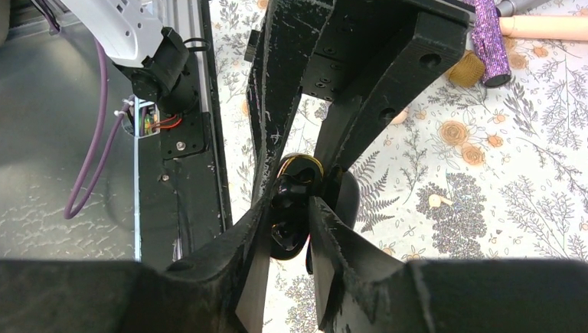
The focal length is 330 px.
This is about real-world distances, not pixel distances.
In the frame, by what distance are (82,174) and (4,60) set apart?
0.452 meters

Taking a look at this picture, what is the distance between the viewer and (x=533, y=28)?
1.617 feet

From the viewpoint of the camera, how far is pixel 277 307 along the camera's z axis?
0.422 metres

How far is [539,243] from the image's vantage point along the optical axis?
1.342ft

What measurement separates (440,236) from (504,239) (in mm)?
77

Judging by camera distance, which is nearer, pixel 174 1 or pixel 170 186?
pixel 170 186

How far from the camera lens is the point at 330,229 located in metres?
0.102

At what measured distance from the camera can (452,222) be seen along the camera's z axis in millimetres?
431

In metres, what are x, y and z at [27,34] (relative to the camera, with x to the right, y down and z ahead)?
(-0.546, -0.272, 0.666)

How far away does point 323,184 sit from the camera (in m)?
0.164

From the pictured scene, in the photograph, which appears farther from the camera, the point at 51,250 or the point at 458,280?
the point at 51,250

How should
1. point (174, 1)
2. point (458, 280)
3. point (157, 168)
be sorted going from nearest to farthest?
point (458, 280) < point (157, 168) < point (174, 1)

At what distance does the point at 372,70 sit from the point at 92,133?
0.556 meters

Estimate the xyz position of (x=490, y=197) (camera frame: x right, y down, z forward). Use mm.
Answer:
(259, 41, 436)

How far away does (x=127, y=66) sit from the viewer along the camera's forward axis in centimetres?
41.0

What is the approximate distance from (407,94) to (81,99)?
2.046 ft

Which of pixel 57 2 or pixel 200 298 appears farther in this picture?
pixel 57 2

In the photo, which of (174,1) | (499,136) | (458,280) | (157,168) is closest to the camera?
(458,280)

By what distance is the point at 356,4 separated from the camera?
0.124m

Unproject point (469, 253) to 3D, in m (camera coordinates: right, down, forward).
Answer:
(0.221, 0.109, 0.415)

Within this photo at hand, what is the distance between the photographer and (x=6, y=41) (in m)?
0.664

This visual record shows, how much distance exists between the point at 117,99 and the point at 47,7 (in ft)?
0.910

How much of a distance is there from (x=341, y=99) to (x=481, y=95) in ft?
1.334
